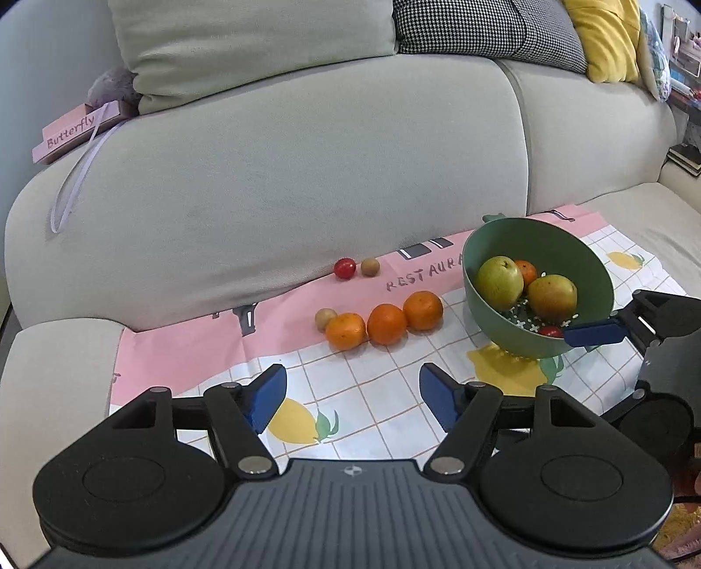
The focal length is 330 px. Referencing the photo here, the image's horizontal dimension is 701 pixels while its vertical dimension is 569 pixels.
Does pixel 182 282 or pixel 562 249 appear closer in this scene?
pixel 562 249

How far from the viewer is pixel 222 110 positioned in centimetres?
35.8

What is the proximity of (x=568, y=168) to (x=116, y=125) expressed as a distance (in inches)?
32.32

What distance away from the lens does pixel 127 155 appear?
33.6 centimetres

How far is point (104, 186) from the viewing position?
33.5 cm

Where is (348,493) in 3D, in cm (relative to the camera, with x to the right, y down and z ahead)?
(-0.1, 3.8, 5.3)

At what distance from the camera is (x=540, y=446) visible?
0.199 ft

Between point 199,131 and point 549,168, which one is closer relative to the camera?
point 199,131

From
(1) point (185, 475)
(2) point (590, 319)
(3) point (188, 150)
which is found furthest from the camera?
(3) point (188, 150)

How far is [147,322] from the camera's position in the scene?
0.443 meters

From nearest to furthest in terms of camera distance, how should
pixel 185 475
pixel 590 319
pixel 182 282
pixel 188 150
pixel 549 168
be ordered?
pixel 185 475 → pixel 590 319 → pixel 188 150 → pixel 182 282 → pixel 549 168

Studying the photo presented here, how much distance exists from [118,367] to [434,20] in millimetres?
725

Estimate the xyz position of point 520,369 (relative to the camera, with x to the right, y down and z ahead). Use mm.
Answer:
(195, 90, 344)

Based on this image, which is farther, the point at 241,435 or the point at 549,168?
the point at 549,168

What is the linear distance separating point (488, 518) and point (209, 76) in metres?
0.495

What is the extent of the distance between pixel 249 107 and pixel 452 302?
0.371 m

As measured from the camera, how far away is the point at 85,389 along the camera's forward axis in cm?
31.9

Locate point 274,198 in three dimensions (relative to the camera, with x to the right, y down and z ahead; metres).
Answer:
(-0.107, -0.126, 0.414)

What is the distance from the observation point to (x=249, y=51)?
1.093 ft

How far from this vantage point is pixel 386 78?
15.72 inches

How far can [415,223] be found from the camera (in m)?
0.493

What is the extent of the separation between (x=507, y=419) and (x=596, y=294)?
35.1 cm

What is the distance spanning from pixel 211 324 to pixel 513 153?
22.30 inches
